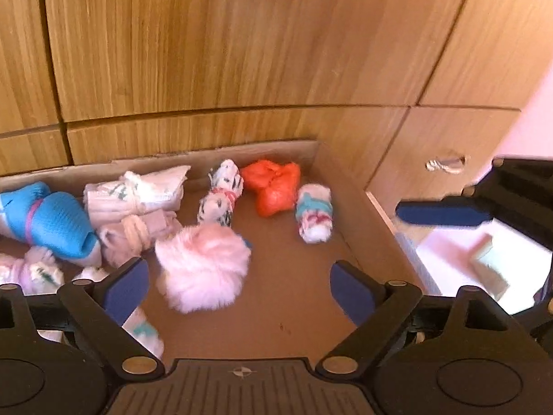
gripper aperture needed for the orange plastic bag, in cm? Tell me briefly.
A gripper closing on the orange plastic bag needs an opening of about 4.0 cm.
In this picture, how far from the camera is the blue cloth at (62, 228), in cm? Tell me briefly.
From the lens, the blue cloth at (62, 228) is about 21.1 cm away.
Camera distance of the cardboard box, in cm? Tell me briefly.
The cardboard box has a depth from the camera of 23.9 cm.
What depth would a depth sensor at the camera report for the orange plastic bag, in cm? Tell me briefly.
The z-distance from the camera to the orange plastic bag is 28.1 cm.
